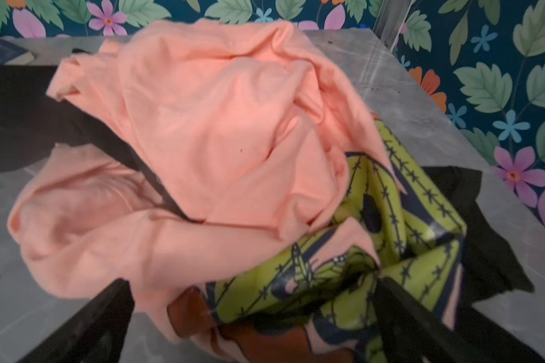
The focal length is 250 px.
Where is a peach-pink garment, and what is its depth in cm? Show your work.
Pixel: (229, 104)
Endpoints: (11, 233), (345, 75)
Size in the image = √((345 - 11)² + (233 - 75)²) = 369 px
Real size ≈ 20.4 cm
Depth = focal length · real size / size in the image = 250 · 20.4 / 369 = 13.8 cm
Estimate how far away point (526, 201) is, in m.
0.261
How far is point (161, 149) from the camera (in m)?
0.140
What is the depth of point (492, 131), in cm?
29.1
